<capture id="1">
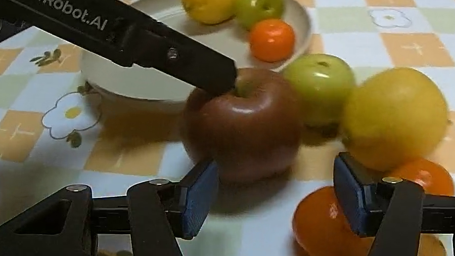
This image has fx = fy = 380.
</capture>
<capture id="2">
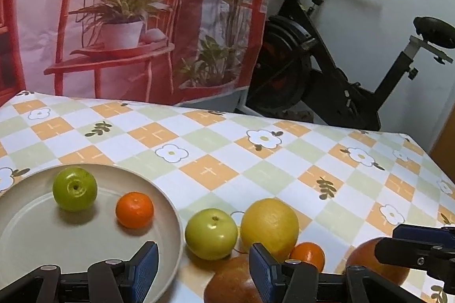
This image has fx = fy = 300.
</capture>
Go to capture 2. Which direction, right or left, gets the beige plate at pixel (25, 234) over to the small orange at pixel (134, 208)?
right

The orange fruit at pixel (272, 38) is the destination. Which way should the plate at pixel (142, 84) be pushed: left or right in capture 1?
right

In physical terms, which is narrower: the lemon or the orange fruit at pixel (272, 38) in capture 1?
orange fruit

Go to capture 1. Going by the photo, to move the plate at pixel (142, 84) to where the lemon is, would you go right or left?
right

